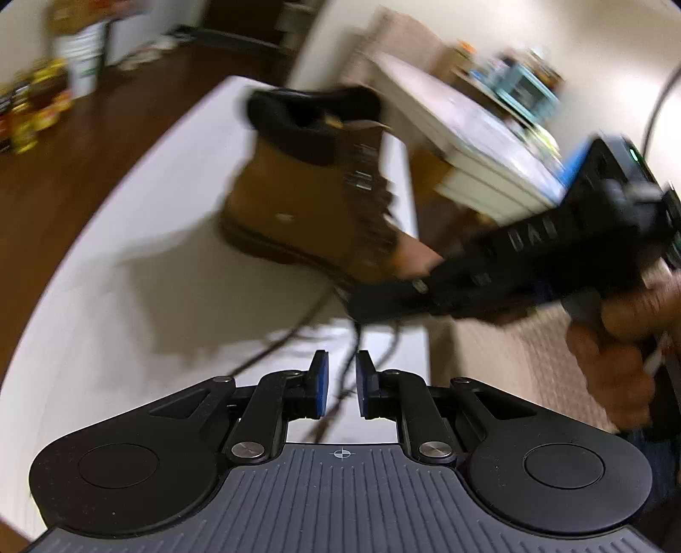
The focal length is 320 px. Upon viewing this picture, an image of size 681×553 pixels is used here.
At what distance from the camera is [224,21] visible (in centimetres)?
224.7

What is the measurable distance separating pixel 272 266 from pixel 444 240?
1583 mm

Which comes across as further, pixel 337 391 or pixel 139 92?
pixel 139 92

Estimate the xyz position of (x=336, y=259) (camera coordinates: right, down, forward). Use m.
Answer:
(-0.006, -0.018, 0.300)

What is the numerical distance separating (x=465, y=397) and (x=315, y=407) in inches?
1.76

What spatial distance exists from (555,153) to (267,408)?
1564 millimetres

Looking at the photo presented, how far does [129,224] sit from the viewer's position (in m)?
0.269

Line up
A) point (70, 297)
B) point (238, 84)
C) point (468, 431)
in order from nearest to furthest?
point (468, 431) < point (70, 297) < point (238, 84)

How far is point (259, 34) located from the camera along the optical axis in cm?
242.3

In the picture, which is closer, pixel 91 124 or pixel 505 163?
pixel 505 163

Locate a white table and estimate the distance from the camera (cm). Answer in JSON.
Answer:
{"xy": [128, 272], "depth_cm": 24.4}

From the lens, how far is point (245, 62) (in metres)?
2.149

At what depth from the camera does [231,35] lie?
2383 millimetres

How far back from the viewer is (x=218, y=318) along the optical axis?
268 mm

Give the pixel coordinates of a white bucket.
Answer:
[83,55]

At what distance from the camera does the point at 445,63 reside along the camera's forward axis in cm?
143.0

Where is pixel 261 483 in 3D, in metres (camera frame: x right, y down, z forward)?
(-0.015, 0.038, 0.048)

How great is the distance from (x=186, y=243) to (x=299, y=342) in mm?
151

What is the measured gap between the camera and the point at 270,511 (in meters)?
0.042

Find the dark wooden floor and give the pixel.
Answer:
(51, 170)
